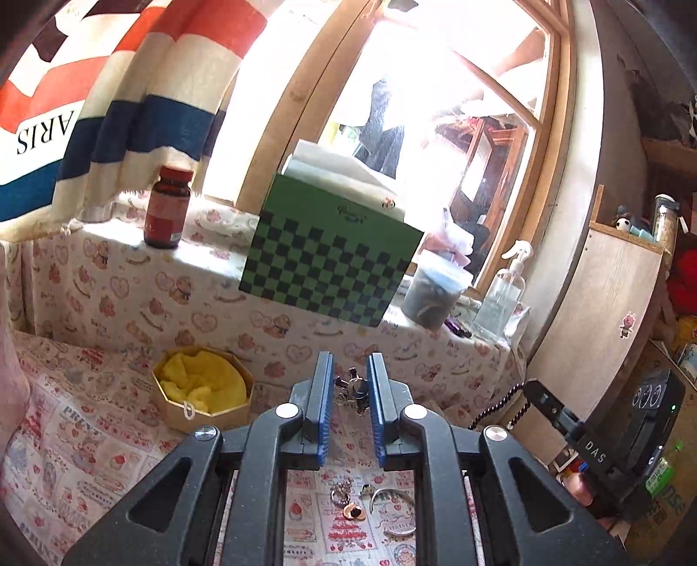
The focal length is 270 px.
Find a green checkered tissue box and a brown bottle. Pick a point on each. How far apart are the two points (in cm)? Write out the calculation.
Green checkered tissue box: pixel (331, 257), depth ≈ 28.1 cm
Brown bottle: pixel (168, 209), depth ≈ 26.1 cm
Gap in the image plane ≈ 21.0 cm
Depth gap = 28.1 - 26.1 = 2.0 cm
Total distance = sqrt(gap in the image plane^2 + depth gap^2) = sqrt(21.0^2 + 2.0^2) = 21.1 cm
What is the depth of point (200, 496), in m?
0.040
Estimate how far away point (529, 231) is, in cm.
52.5
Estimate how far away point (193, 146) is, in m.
0.252
